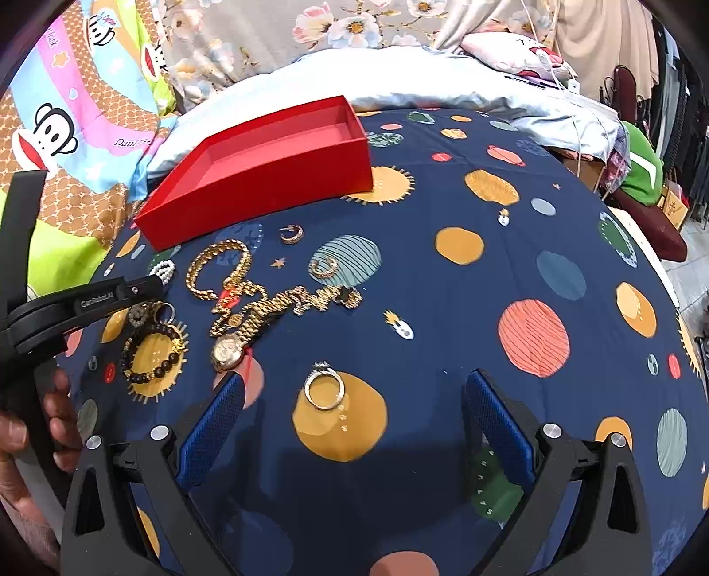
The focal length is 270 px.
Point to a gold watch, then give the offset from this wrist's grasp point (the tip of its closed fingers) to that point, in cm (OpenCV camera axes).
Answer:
(227, 350), offset (-7.8, -0.5, 2.2)

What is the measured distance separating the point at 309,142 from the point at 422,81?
33.0 centimetres

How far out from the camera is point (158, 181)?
0.420 meters

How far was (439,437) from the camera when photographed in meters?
0.111

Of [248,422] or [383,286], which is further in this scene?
[383,286]

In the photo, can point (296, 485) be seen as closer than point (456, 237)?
Yes

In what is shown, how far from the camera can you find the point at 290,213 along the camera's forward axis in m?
0.227

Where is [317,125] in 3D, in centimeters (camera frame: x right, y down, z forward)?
(-5.9, -27.0, 36.6)

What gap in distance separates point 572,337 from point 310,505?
16.6 cm

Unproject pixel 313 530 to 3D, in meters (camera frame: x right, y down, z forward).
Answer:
(-0.019, 0.106, 0.091)

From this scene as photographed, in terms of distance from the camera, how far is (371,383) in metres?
0.133

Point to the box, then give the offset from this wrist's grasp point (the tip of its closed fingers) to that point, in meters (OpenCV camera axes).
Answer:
(262, 169), offset (-0.076, -0.140, 0.065)

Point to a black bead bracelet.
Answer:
(153, 352)

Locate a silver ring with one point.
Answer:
(325,389)

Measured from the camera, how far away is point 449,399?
0.120m

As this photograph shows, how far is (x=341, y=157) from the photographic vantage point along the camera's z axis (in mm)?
198

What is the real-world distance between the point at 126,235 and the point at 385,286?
402mm

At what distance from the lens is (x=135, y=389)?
0.147 m

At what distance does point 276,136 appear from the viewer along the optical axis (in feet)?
1.209

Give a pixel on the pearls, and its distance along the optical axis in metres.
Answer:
(163, 268), 0.205 metres

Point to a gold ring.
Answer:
[324,265]

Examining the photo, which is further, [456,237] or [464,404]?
[456,237]

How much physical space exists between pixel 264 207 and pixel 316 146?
6.02 inches
